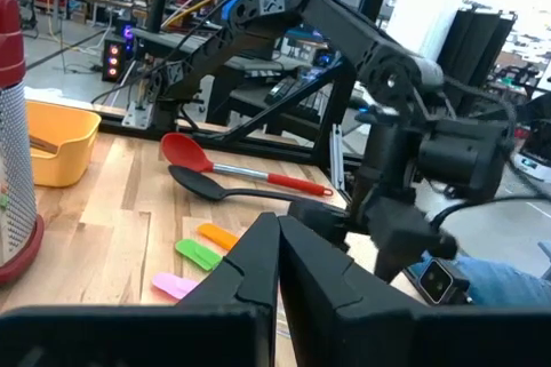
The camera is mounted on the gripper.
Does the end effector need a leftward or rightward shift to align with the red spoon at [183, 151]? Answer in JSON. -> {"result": "left"}
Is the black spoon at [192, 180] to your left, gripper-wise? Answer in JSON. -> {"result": true}
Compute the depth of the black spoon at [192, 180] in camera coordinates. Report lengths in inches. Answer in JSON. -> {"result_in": 19.4}
